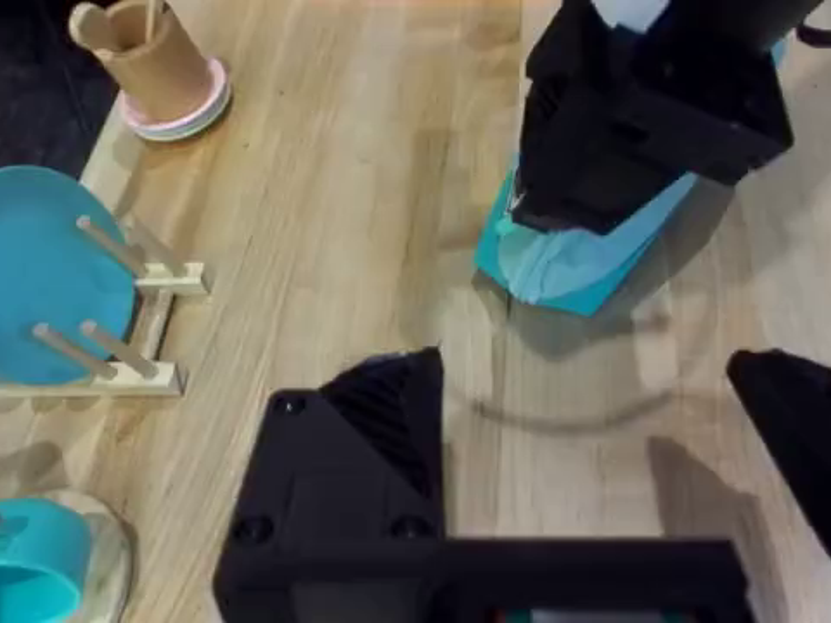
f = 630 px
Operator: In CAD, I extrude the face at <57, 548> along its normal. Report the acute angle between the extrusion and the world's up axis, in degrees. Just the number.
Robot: 75
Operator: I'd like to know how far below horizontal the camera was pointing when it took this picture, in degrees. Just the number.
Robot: 60
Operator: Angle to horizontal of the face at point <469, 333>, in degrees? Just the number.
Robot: 0
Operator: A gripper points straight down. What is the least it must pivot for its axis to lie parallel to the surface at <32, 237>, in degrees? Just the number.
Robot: 9
